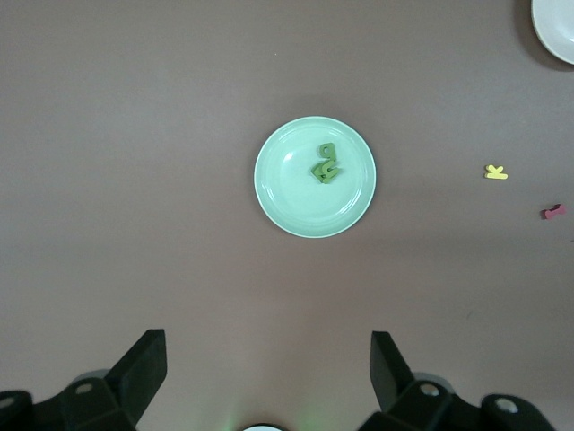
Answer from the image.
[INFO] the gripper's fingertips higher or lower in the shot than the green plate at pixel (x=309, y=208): lower
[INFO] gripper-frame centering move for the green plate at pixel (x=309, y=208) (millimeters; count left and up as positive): [-44, 42]
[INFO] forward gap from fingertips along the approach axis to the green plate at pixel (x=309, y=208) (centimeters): 44.6
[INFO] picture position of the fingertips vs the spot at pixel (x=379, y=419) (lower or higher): higher
